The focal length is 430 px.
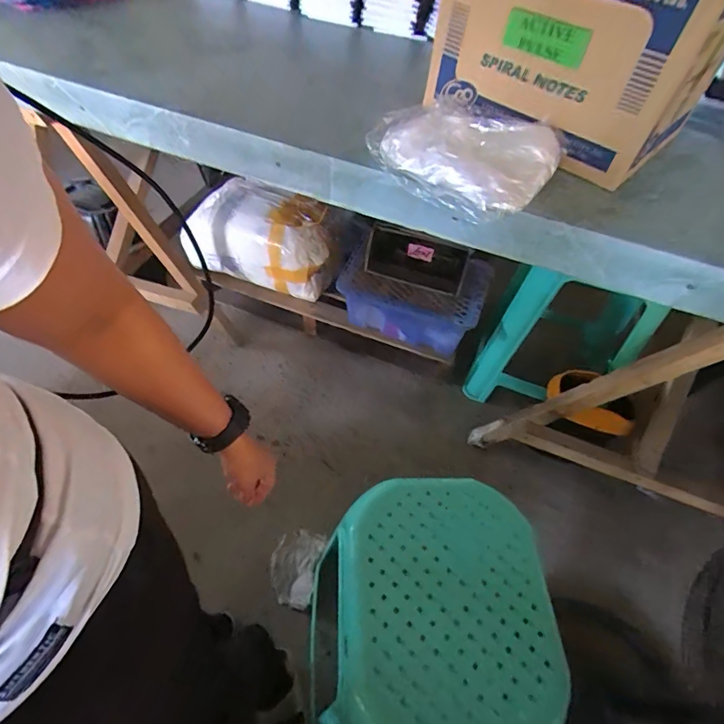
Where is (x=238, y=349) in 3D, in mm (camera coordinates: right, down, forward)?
(-433, -43, 1503)

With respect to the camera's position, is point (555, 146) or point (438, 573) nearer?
point (438, 573)

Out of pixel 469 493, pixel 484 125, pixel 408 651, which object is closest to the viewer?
pixel 408 651

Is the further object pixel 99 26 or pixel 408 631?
pixel 99 26

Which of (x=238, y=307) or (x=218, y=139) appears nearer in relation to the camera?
(x=218, y=139)

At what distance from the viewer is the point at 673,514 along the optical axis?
44.22 inches

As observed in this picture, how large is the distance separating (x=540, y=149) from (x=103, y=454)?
2.374ft

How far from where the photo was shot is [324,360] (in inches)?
60.80

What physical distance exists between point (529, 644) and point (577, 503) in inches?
32.40

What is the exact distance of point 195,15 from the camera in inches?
51.16

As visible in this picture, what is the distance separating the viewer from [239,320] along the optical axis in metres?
1.573

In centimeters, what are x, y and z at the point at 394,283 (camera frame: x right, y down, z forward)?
(10.3, -25.2, 136.7)

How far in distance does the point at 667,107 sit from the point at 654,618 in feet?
3.460

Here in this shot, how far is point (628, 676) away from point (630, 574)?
220mm

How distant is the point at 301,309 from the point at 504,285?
2.195 feet

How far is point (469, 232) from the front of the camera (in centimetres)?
68.1

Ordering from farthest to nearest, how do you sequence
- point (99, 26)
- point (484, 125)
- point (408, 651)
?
point (99, 26) → point (484, 125) → point (408, 651)

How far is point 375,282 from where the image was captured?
54.79 inches

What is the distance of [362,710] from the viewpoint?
1.650 feet

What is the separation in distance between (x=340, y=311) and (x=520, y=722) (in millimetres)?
1188

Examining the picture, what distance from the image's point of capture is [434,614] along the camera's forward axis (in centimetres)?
53.9

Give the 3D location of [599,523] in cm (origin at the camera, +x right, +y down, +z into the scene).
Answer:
(65.6, 44.5, 118.2)

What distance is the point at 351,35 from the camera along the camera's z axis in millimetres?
1162
